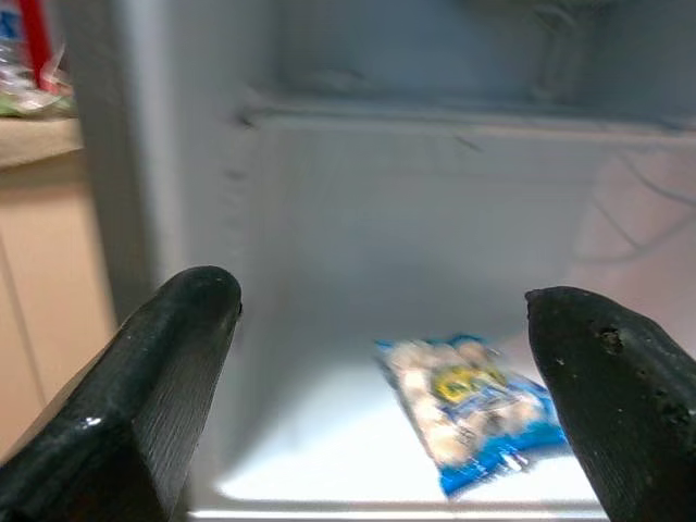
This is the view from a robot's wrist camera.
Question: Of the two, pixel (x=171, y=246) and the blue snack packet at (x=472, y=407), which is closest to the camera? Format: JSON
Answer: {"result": "pixel (x=171, y=246)"}

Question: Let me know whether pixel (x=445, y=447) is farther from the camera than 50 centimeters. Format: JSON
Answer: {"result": false}

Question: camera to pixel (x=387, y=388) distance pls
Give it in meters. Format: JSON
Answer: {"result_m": 0.325}

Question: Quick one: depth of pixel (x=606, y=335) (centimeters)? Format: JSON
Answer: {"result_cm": 7.2}

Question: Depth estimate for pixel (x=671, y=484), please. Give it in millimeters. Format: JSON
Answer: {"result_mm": 60}

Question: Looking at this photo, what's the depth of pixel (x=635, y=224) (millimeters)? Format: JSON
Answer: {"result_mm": 391}

